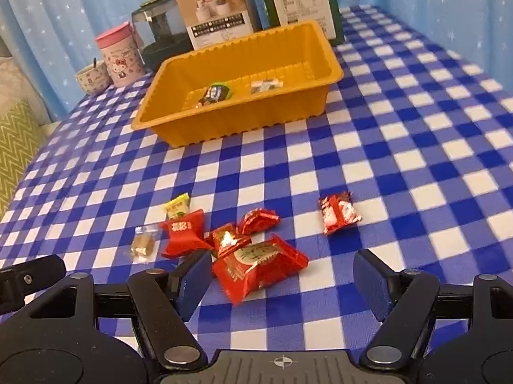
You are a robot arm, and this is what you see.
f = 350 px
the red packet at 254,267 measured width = 3.6 centimetres
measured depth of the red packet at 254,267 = 25.4 centimetres
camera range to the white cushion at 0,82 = 105.4 centimetres
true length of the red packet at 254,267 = 6.5 centimetres
